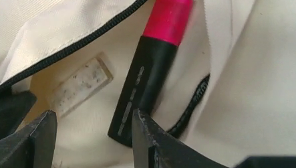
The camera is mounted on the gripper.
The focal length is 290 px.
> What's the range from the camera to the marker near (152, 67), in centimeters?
About 18.8 centimeters
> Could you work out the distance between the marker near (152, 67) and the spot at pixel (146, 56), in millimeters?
About 8 millimeters
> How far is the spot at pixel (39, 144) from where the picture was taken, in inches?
About 4.1 inches
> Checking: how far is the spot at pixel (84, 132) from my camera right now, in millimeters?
About 211 millimeters
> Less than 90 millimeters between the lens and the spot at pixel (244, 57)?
No
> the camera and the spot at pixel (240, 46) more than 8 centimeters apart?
Yes
